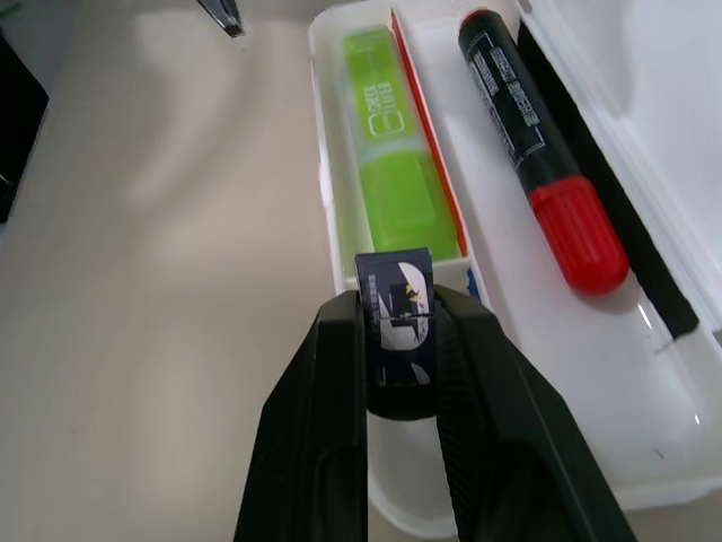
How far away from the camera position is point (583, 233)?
12.2 cm

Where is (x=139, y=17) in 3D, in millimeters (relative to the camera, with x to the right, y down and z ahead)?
(-119, -140, 241)

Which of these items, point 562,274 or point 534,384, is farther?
point 562,274

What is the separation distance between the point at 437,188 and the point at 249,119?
0.087 meters

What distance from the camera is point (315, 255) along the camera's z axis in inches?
5.48

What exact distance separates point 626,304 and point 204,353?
0.120m

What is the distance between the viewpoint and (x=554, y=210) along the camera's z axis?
128 mm

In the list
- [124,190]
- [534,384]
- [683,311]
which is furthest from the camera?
[124,190]

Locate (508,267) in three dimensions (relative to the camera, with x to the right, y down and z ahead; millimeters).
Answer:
(46, -1, 133)

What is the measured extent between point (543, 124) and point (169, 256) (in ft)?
0.421

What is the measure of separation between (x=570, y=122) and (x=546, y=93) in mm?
18

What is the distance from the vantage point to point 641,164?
0.126 m

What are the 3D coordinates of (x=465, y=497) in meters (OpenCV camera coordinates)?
(0.018, 0.036, 0.070)

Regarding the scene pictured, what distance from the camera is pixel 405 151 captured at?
143 mm

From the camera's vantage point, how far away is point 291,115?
0.176 meters

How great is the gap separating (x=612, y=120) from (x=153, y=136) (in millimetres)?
170

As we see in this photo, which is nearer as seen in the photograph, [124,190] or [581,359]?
[581,359]

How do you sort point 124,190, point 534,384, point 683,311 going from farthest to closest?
1. point 124,190
2. point 683,311
3. point 534,384

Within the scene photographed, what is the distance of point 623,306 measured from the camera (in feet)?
0.404

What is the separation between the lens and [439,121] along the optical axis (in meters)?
0.165

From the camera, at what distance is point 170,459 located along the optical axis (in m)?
0.114

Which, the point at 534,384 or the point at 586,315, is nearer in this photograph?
the point at 534,384

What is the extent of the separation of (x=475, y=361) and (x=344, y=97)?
0.128 meters
